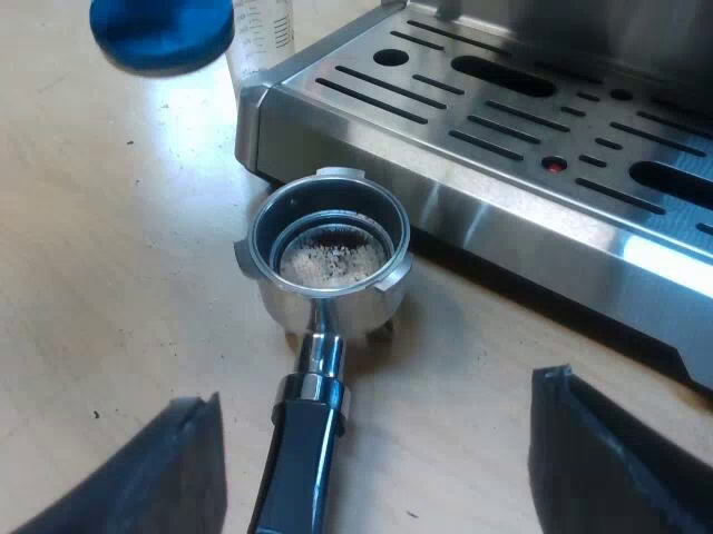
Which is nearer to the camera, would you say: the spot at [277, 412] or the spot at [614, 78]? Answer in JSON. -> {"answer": "spot at [277, 412]"}
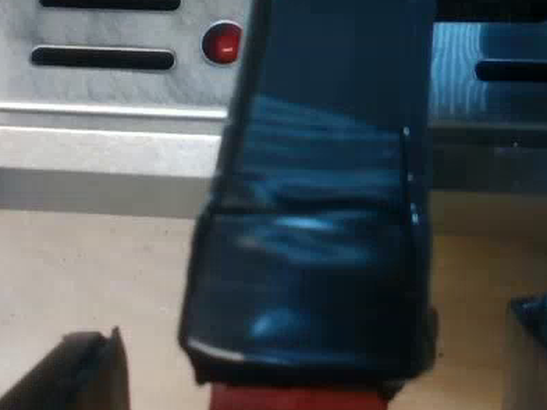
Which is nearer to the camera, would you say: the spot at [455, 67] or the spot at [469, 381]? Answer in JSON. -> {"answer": "spot at [455, 67]"}
